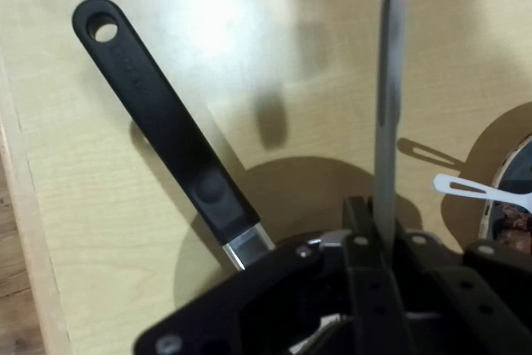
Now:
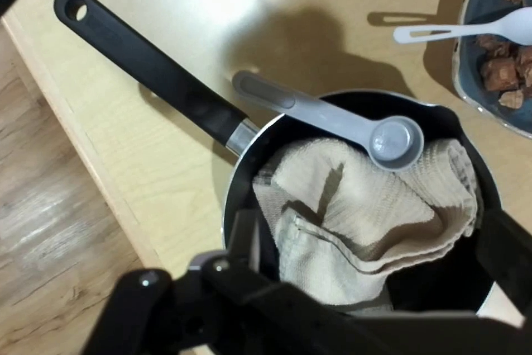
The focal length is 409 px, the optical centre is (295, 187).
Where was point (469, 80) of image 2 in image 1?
hidden
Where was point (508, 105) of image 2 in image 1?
hidden
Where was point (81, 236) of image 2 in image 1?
out of view
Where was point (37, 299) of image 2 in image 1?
out of view
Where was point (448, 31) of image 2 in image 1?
[483, 191]
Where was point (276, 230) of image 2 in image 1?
out of view
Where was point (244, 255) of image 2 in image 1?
on the gripper
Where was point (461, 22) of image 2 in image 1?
[496, 185]
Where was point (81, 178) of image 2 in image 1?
out of view
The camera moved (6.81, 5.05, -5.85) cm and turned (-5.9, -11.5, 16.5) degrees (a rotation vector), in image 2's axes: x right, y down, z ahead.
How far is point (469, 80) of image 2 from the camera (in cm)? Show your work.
Same point in image 1: hidden, so can't triangulate
Depth ~ 33.8 cm
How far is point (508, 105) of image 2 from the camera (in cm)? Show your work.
Same point in image 1: hidden, so can't triangulate
Depth ~ 35.2 cm
